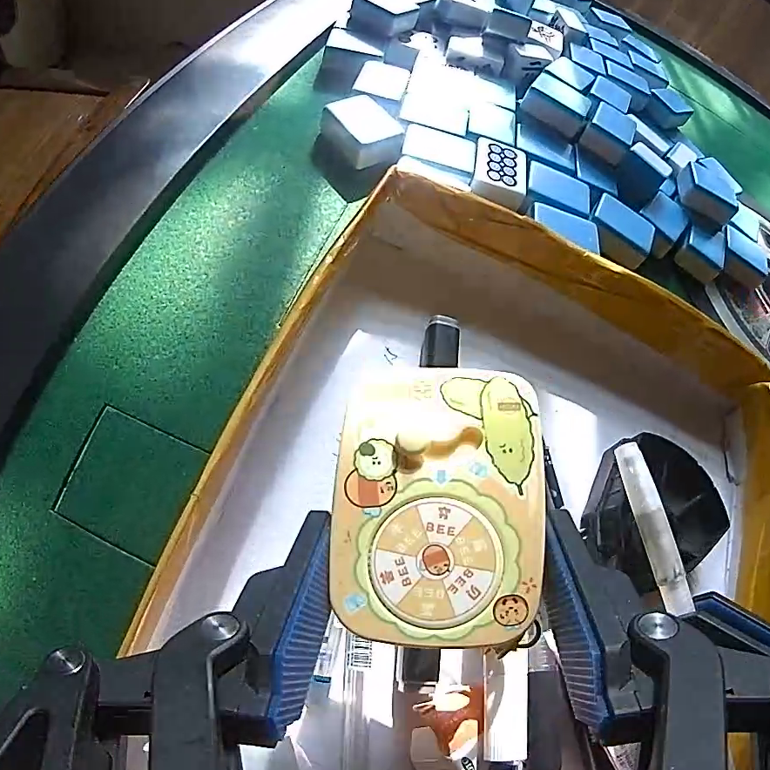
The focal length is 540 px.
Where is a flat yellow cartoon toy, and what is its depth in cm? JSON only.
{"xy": [437, 502], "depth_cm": 11.0}
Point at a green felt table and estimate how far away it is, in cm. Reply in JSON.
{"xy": [158, 301], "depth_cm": 20.7}
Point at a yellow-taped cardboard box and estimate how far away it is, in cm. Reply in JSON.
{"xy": [550, 266], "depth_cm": 23.3}
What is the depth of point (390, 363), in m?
0.216
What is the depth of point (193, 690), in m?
0.063
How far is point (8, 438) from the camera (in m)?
0.160
